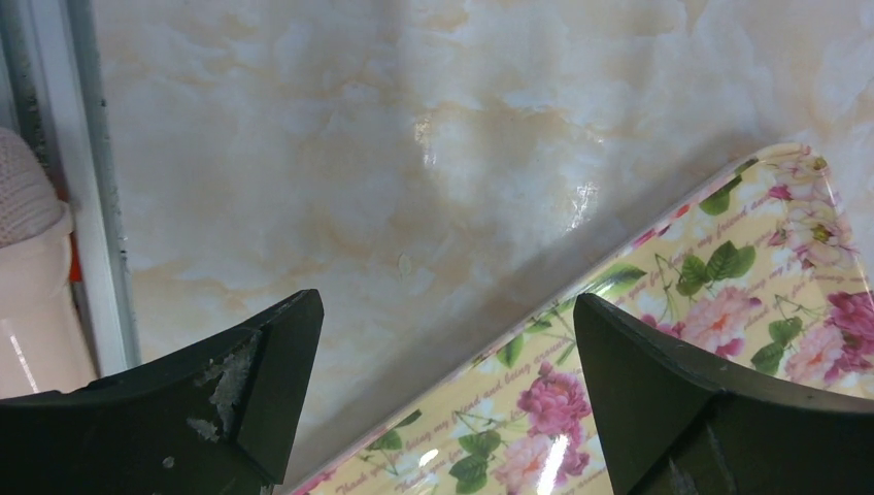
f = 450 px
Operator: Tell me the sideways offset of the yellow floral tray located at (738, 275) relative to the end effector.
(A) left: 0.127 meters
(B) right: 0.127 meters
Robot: (B) right: 0.127 meters
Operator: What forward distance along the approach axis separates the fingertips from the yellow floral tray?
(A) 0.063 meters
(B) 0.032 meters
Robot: (B) 0.032 meters
